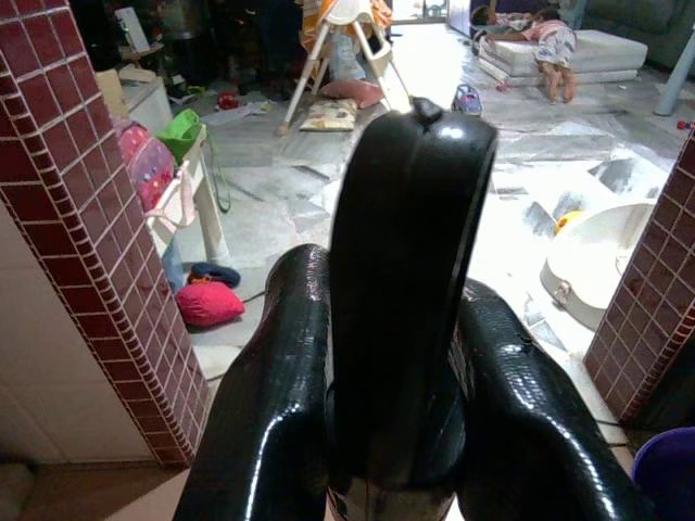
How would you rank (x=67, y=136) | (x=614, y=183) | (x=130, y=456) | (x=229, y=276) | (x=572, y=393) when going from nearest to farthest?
1. (x=572, y=393)
2. (x=67, y=136)
3. (x=130, y=456)
4. (x=229, y=276)
5. (x=614, y=183)

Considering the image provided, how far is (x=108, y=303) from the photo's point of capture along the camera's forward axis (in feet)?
1.999

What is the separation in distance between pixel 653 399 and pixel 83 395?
1049mm

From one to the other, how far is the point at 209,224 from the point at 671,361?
1.129 m

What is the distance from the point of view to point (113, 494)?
851 millimetres

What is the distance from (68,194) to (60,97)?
0.376ft

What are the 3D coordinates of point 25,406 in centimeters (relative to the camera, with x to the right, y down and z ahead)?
(-56.9, 26.3, 77.4)

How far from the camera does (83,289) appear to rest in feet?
1.936

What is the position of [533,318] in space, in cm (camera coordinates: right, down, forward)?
(48.7, 16.1, 115.7)

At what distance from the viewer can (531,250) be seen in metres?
1.383

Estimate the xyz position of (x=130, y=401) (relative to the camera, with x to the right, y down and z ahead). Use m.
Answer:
(-0.374, 0.247, 0.753)

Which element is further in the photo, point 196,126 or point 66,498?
point 196,126

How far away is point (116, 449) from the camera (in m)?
0.867

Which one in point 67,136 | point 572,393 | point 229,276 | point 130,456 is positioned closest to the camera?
point 572,393

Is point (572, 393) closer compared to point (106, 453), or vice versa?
point (572, 393)

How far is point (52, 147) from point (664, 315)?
0.965 m

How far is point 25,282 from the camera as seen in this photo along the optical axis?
1.942 feet

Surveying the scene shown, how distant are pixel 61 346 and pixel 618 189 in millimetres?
1805

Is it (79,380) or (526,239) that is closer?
(79,380)

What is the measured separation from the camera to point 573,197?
162.7cm

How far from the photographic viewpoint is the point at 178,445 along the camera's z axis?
33.21 inches

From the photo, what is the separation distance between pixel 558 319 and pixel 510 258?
26.7 centimetres

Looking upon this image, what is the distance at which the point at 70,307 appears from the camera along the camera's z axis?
61.3 centimetres
